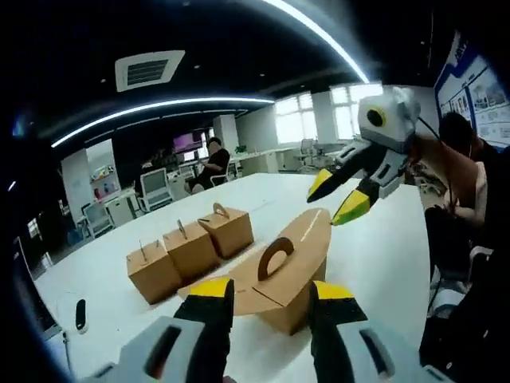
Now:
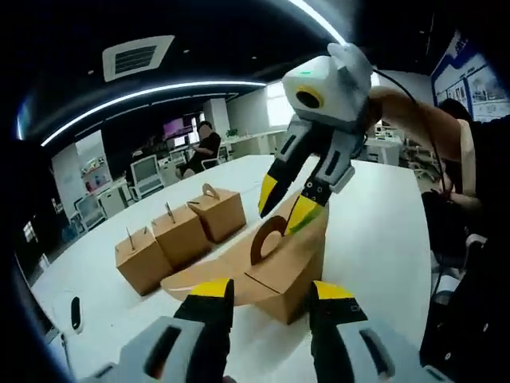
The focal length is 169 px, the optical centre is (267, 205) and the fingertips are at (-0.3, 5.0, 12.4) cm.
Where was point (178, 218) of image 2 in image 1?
[189, 234]
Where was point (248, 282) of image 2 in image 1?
[254, 296]
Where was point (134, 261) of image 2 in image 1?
[145, 271]
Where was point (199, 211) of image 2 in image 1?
[210, 229]
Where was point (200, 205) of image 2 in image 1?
[210, 223]
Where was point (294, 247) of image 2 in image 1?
[298, 265]
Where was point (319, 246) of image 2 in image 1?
[320, 264]
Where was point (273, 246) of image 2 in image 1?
[279, 263]
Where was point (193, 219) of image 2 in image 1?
[204, 236]
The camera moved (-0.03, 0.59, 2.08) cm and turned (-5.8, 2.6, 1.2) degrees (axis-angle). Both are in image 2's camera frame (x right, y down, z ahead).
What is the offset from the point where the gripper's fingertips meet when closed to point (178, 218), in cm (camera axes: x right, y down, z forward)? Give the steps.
In image 1: (189, 234)
Lens distortion: small
With the camera's turn undone = (189, 234) rotated by (5.8, -2.6, -1.2) degrees = (181, 219)
Disparity in x = 181 - 178 = 3 px, too small to triangulate
Depth ≈ 30.2 cm
Right of the camera ≈ -17.8 cm
Down from the camera ≈ 2.6 cm
From the fingertips = (right, down, depth) - fingertips = (-17.8, 2.6, 30.2) - (-0.3, 5.0, 12.4) = (-17.5, -2.4, 17.8) cm
Is that point where the fingertips would close? no
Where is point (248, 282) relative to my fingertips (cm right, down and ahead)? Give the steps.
In image 1: (254, 296)
Lens distortion: too large to triangulate
Depth ≈ 15.2 cm
Right of the camera ≈ -1.9 cm
Down from the camera ≈ 7.6 cm
From the fingertips = (right, down, depth) - fingertips = (-1.9, 7.6, 15.2) - (-0.3, 5.0, 12.4) = (-1.6, 2.6, 2.8) cm
Is that point where the fingertips would close? no
